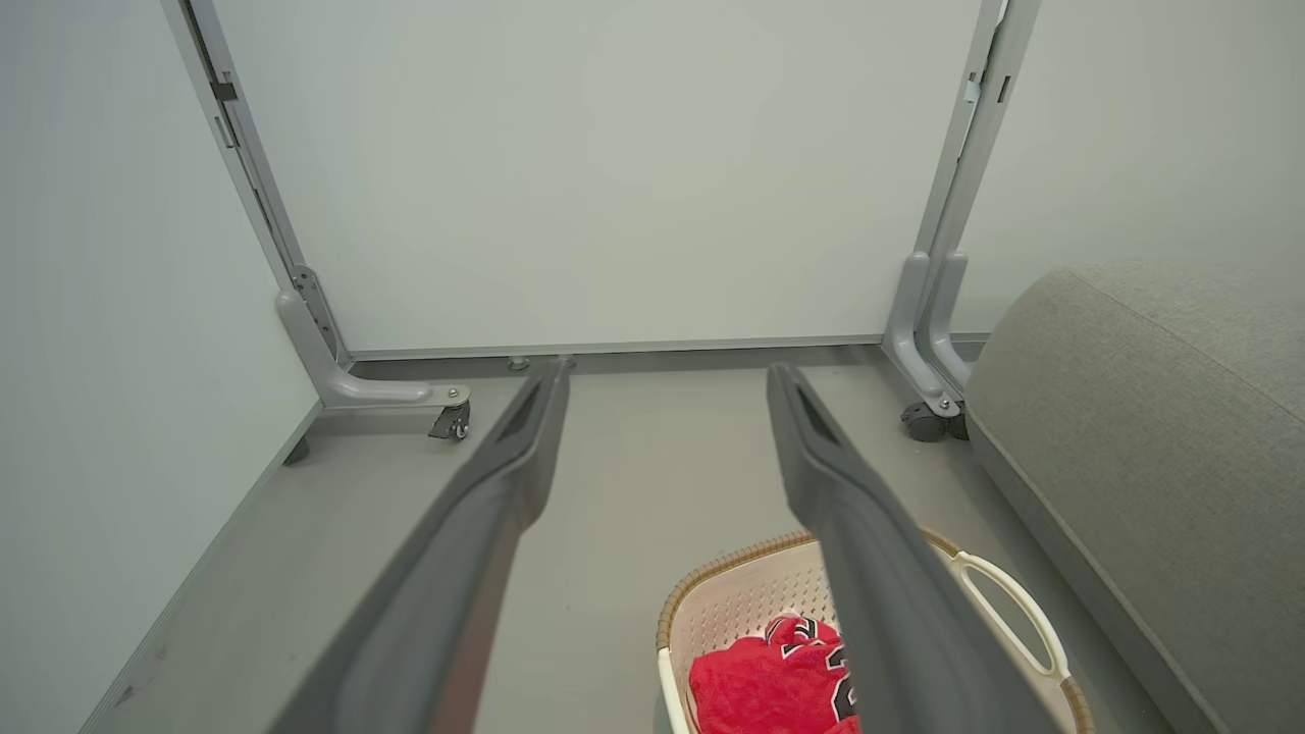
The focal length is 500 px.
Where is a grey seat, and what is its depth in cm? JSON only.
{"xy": [1135, 394], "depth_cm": 44.5}
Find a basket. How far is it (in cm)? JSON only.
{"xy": [759, 582], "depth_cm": 47.2}
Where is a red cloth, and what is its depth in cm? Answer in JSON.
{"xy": [772, 684], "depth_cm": 41.6}
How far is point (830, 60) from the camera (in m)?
0.65
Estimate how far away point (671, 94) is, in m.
0.66
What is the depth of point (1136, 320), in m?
0.47
